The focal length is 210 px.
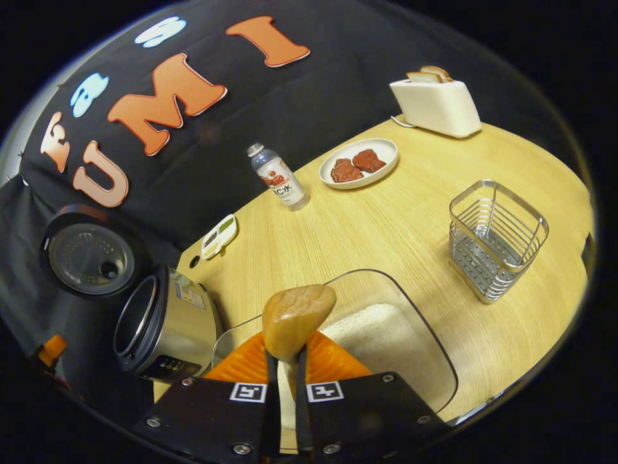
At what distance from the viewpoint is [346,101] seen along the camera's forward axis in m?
0.563

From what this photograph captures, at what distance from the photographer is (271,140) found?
24.29 inches

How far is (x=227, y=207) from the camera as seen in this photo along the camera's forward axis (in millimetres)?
755

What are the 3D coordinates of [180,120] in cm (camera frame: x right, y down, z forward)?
(-40.1, -42.2, 48.2)

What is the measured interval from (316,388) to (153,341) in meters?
0.242

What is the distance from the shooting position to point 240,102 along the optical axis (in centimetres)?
50.1

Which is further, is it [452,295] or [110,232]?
[110,232]

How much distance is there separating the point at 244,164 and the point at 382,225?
1.739 ft

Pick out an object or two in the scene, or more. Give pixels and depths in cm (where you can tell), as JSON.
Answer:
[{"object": "wooden table", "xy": [385, 225], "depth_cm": 34.0}, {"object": "cooker", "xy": [163, 325], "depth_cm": 19.6}, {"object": "wire chopstick holder", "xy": [494, 238]}, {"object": "small white dish", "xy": [219, 236], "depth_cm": 64.6}, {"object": "drink bottle", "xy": [277, 177], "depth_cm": 43.3}, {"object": "wooden spoon", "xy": [297, 316], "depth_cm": 9.0}]

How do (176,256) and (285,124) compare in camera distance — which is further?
(176,256)

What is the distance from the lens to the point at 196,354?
214mm

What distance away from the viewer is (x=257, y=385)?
62 millimetres

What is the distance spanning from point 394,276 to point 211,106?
0.701 meters

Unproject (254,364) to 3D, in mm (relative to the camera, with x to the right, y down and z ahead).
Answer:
(-26, 78, 84)

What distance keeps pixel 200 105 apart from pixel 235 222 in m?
0.469

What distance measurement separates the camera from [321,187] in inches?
21.03

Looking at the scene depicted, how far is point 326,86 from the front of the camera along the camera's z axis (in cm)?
51.6

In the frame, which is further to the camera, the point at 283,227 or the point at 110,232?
the point at 283,227
